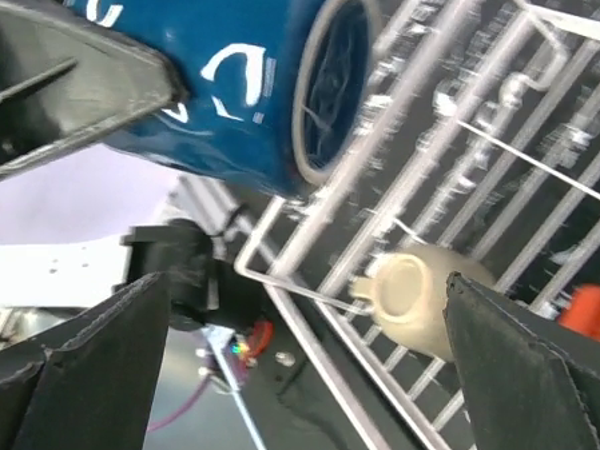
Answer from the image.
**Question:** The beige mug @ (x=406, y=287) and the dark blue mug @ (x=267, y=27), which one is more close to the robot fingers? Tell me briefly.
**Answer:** It's the dark blue mug.

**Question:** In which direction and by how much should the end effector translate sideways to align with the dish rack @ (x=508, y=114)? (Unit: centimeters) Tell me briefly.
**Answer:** 15.5 centimetres to the right, approximately.

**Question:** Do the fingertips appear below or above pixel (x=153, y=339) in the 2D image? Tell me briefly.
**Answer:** The fingertips appear above pixel (x=153, y=339) in the 2D image.

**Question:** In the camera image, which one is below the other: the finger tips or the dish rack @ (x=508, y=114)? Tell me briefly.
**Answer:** The finger tips appear below the dish rack @ (x=508, y=114) in the camera image.

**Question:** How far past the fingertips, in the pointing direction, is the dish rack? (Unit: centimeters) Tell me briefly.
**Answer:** 23.8 centimetres along the approach axis.

